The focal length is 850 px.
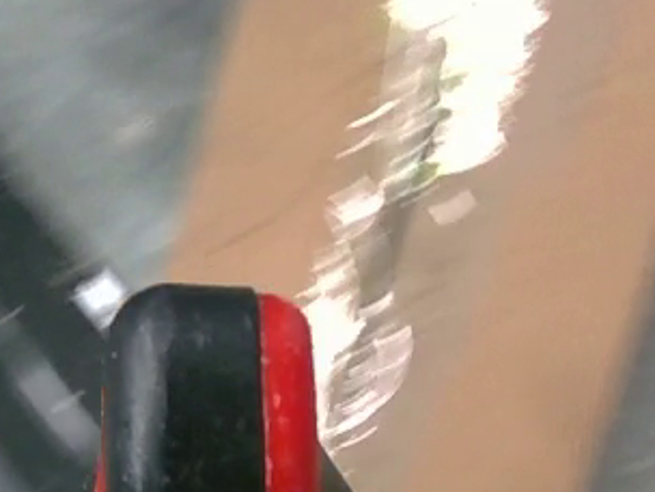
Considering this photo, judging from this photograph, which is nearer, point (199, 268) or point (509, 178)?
point (509, 178)

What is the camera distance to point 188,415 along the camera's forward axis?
73 mm

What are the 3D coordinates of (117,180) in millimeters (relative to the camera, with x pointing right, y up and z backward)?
(-111, 34, -444)

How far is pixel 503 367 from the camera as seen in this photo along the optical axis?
276mm

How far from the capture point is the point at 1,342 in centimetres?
45.3

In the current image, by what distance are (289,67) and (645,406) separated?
0.203 metres

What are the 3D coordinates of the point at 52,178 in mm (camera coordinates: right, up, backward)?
(-150, 37, -457)

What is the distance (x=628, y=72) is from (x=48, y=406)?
1.068 feet

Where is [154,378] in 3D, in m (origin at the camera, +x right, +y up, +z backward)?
(-0.015, -0.012, -0.073)

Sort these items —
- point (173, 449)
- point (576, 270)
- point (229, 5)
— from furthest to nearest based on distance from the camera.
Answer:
point (229, 5), point (576, 270), point (173, 449)

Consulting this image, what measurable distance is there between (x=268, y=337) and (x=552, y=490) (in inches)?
8.56

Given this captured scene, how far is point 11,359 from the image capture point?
45.1 centimetres

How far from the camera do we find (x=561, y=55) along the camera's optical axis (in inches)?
11.04

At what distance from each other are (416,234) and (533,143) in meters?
0.046

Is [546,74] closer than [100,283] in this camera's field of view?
Yes

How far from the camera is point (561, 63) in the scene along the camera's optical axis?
0.919ft

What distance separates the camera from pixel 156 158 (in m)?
0.439

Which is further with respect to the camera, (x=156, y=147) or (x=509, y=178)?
(x=156, y=147)

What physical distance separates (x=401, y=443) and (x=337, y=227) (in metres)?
0.077

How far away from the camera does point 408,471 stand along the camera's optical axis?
0.281 m

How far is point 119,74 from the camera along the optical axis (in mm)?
449

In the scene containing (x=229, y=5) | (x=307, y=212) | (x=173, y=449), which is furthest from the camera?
(x=229, y=5)

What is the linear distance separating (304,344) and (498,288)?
206 millimetres
